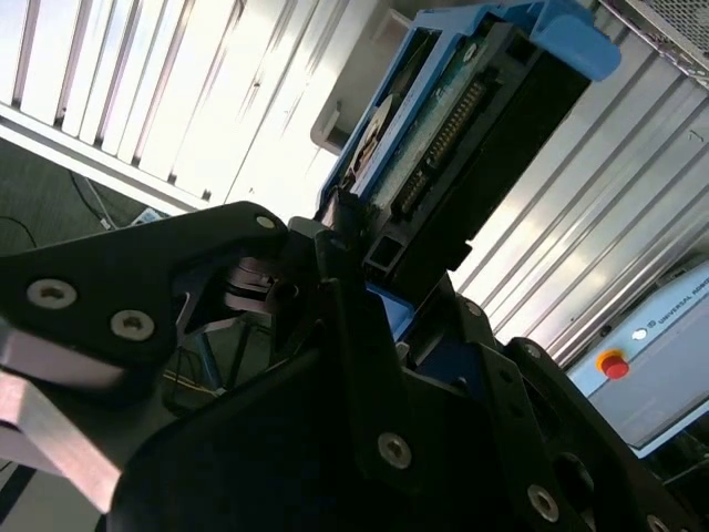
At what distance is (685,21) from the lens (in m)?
0.320

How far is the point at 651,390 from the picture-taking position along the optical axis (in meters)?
0.594

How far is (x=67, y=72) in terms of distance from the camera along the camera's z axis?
0.417 meters

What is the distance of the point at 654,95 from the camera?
0.434 metres

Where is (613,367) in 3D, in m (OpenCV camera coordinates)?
(0.321, 0.129, 0.537)

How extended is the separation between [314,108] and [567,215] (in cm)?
30.8

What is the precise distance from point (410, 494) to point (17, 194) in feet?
5.527

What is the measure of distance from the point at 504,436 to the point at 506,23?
0.316 ft

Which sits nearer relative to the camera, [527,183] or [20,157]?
[527,183]

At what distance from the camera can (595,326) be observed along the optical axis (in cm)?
57.6

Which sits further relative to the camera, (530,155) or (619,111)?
(619,111)

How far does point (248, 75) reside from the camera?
421 mm

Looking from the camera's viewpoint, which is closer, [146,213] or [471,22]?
[471,22]

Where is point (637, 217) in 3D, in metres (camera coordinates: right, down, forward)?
(0.328, -0.052, 0.501)

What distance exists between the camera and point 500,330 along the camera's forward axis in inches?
22.92

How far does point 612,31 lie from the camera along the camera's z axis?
40.4 cm

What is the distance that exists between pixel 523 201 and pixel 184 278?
0.464 metres

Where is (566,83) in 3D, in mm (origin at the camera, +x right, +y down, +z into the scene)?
(51, -43, 103)

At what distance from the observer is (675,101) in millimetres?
436

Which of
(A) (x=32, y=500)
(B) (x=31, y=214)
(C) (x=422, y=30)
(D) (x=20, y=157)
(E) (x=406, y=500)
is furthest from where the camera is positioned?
(B) (x=31, y=214)

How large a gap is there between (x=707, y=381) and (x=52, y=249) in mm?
771

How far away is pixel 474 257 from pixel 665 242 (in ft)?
0.745

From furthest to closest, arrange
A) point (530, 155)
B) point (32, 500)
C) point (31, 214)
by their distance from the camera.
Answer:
1. point (31, 214)
2. point (32, 500)
3. point (530, 155)
